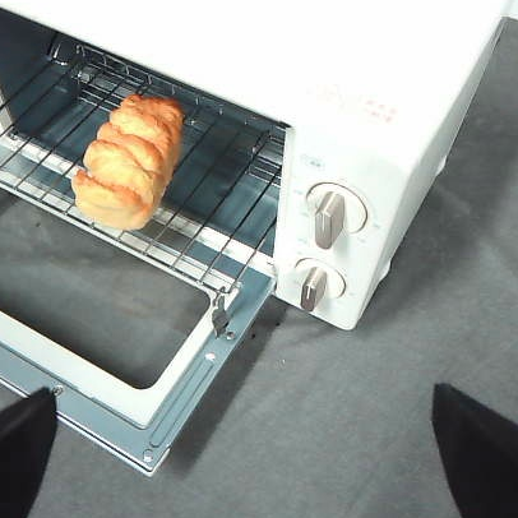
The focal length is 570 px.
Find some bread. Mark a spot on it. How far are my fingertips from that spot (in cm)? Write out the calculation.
Where the fingertips would meet: pixel (249, 404), depth: about 12.3 cm
Bread: pixel (130, 158), depth: about 38.7 cm
Forward = object depth - fingertip depth = 38.7 - 12.3 = 26.4 cm
Right of the fingertips: about -7.8 cm
Down from the fingertips: about -10.2 cm
Straight-line distance = sqrt(forward^2 + right^2 + down^2) = sqrt(26.4^2 + (-7.8)^2 + (-10.2)^2) = 29.4 cm
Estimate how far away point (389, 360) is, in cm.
44.3
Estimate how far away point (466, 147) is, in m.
0.569
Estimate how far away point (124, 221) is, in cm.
38.9
